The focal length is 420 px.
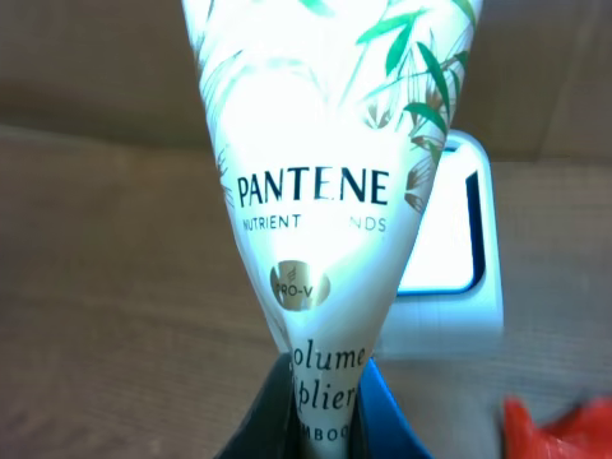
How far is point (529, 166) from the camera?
30.3 cm

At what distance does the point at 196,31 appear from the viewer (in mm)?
100

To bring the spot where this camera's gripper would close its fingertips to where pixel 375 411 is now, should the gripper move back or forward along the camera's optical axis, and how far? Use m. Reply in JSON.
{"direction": "back", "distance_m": 0.029}

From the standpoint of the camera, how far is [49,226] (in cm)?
41.8

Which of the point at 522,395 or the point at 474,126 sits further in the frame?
the point at 474,126

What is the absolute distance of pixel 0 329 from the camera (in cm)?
37.8

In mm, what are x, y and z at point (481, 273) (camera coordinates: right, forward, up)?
(93, 214, -23)

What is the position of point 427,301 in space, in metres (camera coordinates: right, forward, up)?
(0.066, 0.220, -0.039)

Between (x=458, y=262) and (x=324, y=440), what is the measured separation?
0.16 metres

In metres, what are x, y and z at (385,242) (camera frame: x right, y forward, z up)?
(0.016, 0.082, -0.003)

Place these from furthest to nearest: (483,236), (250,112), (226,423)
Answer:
(226,423) > (483,236) > (250,112)

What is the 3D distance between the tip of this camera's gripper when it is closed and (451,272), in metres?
0.14

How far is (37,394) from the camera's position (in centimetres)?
33.9

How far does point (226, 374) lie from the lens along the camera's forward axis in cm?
30.2

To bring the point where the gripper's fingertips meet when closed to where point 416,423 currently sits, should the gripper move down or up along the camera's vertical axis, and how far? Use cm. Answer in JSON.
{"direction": "down", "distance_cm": 8.7}

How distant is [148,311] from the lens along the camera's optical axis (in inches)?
13.52

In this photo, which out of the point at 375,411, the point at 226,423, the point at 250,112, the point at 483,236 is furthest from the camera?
the point at 226,423

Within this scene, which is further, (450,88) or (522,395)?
(522,395)

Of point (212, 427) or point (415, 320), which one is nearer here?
point (415, 320)

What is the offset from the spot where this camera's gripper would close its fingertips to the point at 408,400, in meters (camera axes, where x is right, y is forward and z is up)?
(0.062, 0.166, -0.075)

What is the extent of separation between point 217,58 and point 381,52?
0.04 meters

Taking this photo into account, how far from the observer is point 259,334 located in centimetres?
30.8

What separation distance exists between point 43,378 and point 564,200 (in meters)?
0.43

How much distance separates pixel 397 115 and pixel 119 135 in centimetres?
43.2

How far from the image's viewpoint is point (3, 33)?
1.108ft

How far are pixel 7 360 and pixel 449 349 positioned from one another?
363mm
